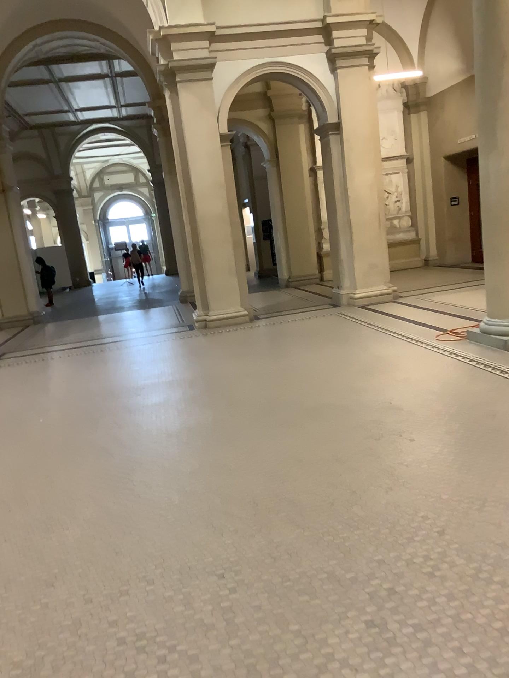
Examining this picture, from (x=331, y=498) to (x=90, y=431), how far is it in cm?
237

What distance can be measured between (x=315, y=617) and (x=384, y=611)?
27 centimetres

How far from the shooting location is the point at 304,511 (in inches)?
119

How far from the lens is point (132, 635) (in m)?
2.23

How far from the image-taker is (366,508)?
9.77 feet

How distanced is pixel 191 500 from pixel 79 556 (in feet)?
2.27

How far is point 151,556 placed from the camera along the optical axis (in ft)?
9.10

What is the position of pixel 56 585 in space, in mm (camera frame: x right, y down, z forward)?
(-926, 1190, 2646)

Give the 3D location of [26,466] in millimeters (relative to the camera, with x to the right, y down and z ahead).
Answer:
(-1661, 986, 4137)

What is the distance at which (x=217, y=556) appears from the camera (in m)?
2.70

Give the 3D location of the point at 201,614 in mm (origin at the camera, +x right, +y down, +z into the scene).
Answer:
(-211, 1155, 2305)

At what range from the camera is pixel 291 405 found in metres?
4.80

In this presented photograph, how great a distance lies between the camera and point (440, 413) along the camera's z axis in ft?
13.9

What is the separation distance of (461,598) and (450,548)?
13.6 inches

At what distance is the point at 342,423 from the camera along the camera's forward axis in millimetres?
4250

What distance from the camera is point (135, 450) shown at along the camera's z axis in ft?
13.8

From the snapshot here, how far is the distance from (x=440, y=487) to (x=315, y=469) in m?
0.77
